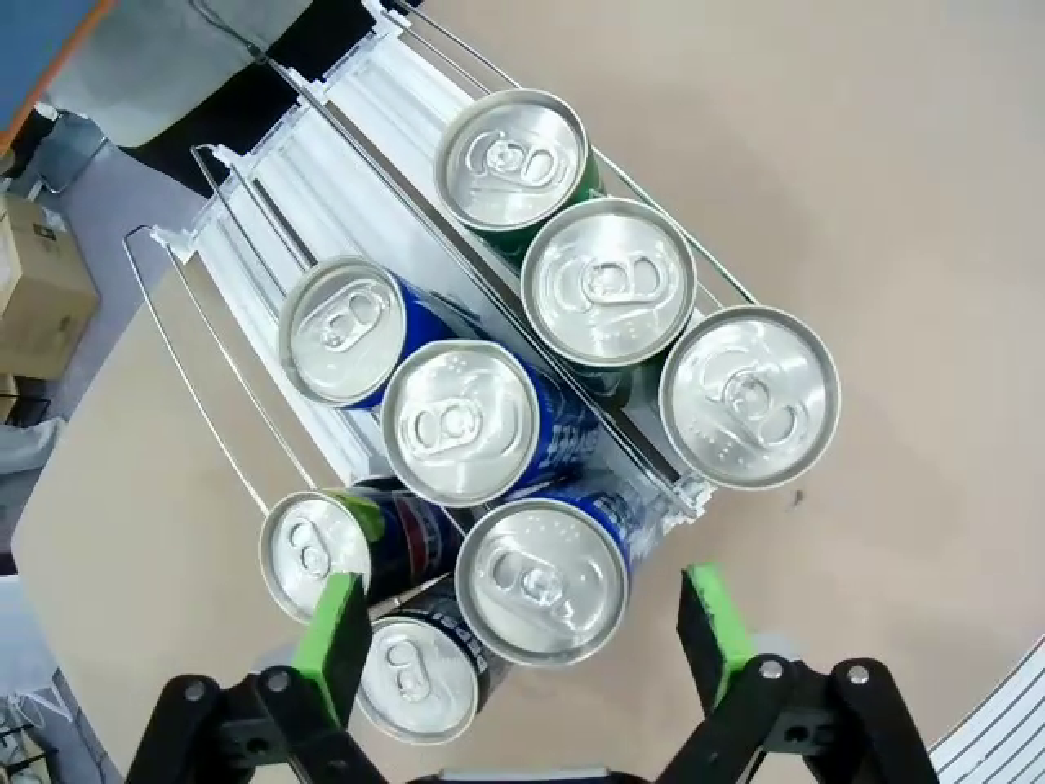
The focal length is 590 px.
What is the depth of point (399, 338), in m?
0.184
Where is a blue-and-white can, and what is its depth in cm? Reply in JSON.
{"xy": [480, 425], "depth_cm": 17.4}
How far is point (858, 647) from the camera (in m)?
0.264
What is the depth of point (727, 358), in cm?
15.8
